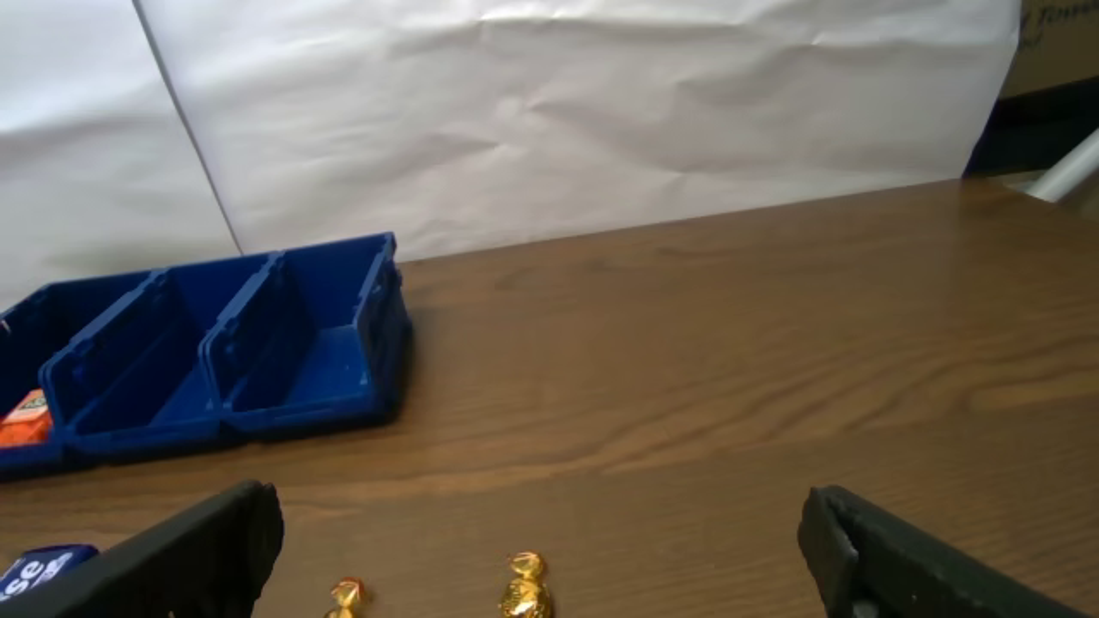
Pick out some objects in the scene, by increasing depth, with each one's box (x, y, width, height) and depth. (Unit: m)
1. blue plastic bin: [41, 256, 227, 204]; 0.403 m
2. blue plastic bin: [0, 273, 148, 201]; 0.450 m
3. blue plastic bin: [203, 233, 207, 203]; 0.491 m
4. white tube: [1027, 130, 72, 73]; 0.571 m

